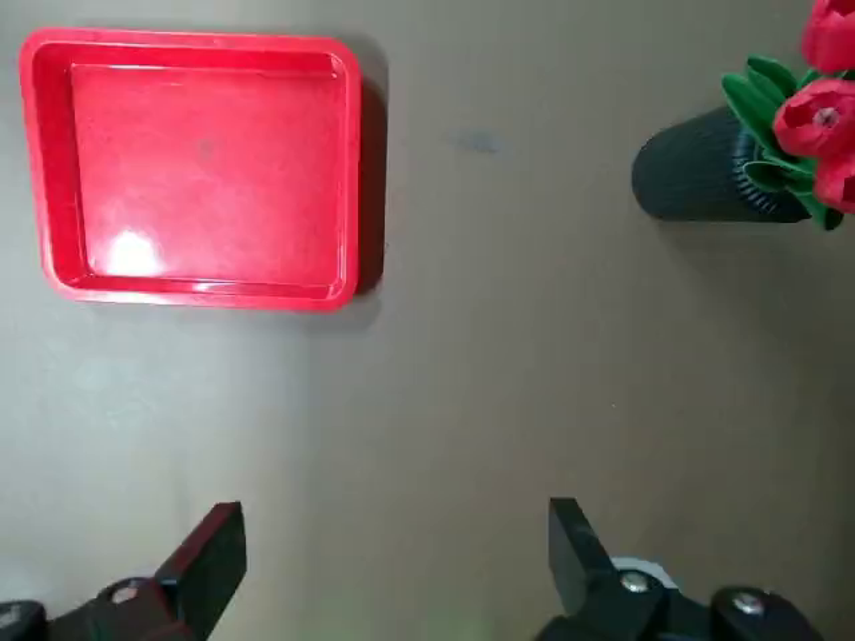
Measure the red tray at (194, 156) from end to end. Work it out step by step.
Actual size ≈ 32.9 cm
Edge pixels: (33, 164), (357, 175)
Size in the image = √((357 − 33)² + (175 − 164)²) = 324 px
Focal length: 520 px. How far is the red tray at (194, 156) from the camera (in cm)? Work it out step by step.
Depth = focal length × actual size / size in the image = 520 × 32.9 / 324 = 52.8 cm
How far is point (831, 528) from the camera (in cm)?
60.2
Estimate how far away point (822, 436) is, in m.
0.580
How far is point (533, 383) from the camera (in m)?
0.577
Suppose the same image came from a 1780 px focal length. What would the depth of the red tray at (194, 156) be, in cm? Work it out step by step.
Depth = focal length × actual size / size in the image = 1780 × 32.9 / 324 = 180.7 cm
